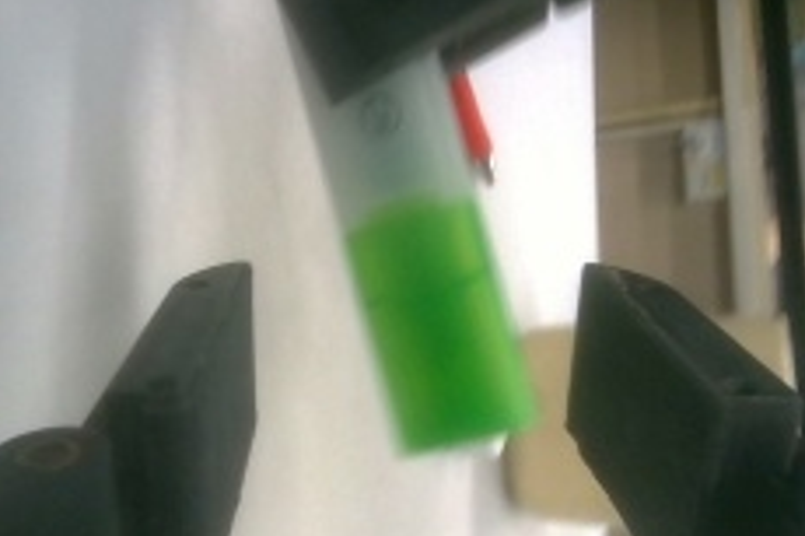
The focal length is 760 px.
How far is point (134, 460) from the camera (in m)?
0.070
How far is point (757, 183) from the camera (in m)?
1.471
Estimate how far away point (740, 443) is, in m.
0.069
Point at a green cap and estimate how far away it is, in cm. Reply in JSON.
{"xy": [435, 324], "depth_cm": 12.1}
